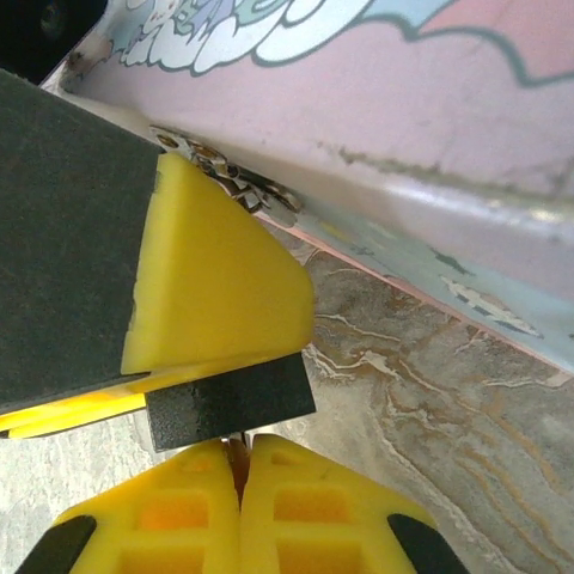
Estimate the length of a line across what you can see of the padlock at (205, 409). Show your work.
Actual span ~ 3.0 cm
Endpoints: (149, 424), (309, 382)
Apparent span = sqrt((309 - 149)**2 + (424 - 382)**2) = 165 px
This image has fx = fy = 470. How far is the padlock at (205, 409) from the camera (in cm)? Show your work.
Distance from the camera = focal length * actual span / apparent span = 470 * 3.0 / 165 = 8.5 cm
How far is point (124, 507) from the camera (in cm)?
6.6
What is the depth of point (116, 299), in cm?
6.5
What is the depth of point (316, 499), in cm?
7.2
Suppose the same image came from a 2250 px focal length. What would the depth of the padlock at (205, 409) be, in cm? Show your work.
Distance from the camera = focal length * actual span / apparent span = 2250 * 3.0 / 165 = 40.9 cm
